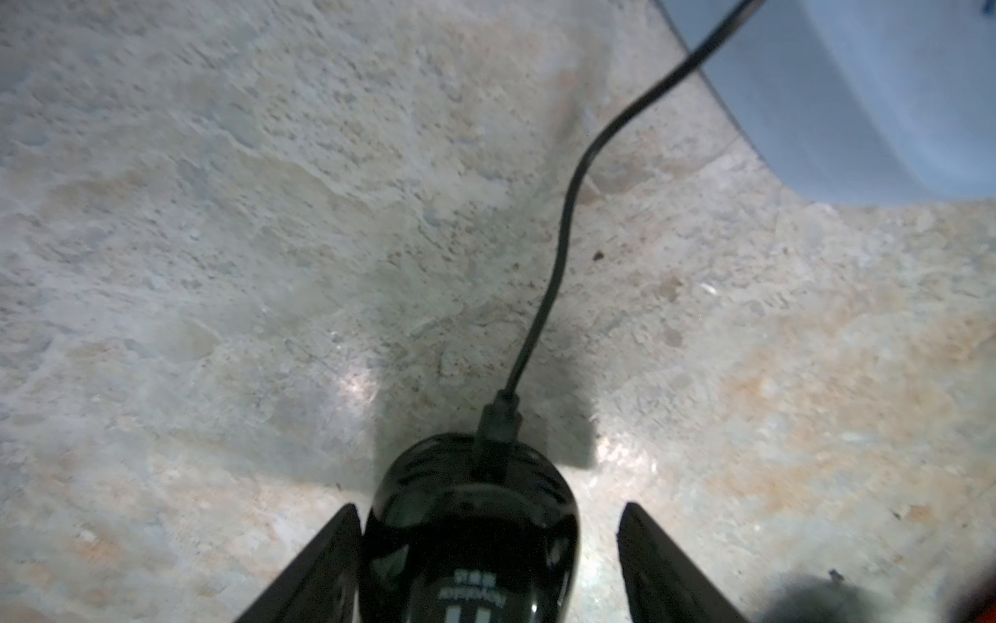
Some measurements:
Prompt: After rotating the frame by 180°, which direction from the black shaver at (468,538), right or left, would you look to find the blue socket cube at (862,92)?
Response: left

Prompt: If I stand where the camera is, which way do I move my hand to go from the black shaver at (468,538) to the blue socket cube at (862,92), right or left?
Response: right

